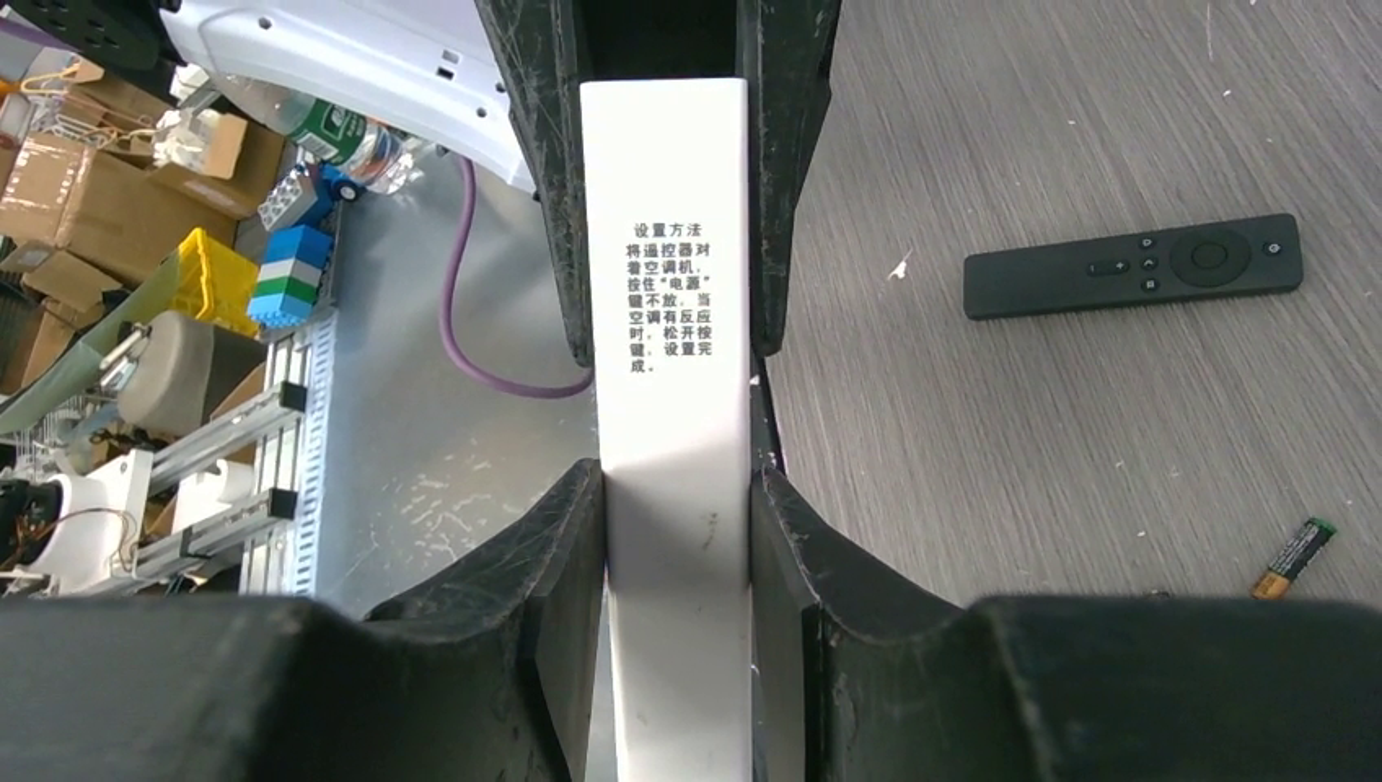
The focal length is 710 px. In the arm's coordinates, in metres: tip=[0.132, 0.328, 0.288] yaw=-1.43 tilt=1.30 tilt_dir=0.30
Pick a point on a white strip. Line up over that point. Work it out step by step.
White strip: pixel (664, 129)
Where the gripper would land: (680, 472)
Gap right in the picture ≈ 0.022 m (measured parallel to the ground, though from here the point appears left of the landing spot)
Gap up in the picture ≈ 0.047 m
Picture right, in the arm's axes = (cos(yaw), sin(yaw)) = (cos(-1.43), sin(-1.43)) = (0.140, -0.990)
Picture up, in the arm's axes = (-sin(yaw), cos(yaw)) = (0.990, 0.140)
Move = gap right * picture right + gap up * picture up = 0.022 * (0.140, -0.990) + 0.047 * (0.990, 0.140) = (0.050, -0.015) m
Target = tip + move = (0.132, 0.328) + (0.050, -0.015) = (0.182, 0.313) m
Length of the move = sqrt(0.050^2 + (-0.015)^2) = 0.052 m
Lined up to begin with (within 0.02 m)? 0.052 >= 0.02, so no
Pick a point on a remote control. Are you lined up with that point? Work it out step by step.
Remote control: pixel (1221, 259)
Where the gripper would land: (680, 472)
Gap right in the picture ≈ 0.152 m
Gap up in the picture ≈ 0.148 m
Picture right, in the arm's axes = (cos(yaw), sin(yaw)) = (cos(-1.43), sin(-1.43)) = (0.140, -0.990)
Picture up, in the arm's axes = (-sin(yaw), cos(yaw)) = (0.990, 0.140)
Move = gap right * picture right + gap up * picture up = 0.152 * (0.140, -0.990) + 0.148 * (0.990, 0.140) = (0.168, -0.130) m
Target = tip + move = (0.132, 0.328) + (0.168, -0.130) = (0.300, 0.198) m
Length of the move = sqrt(0.168^2 + (-0.130)^2) = 0.212 m
Lined up (within 0.02 m)? 0.212 >= 0.02, so no
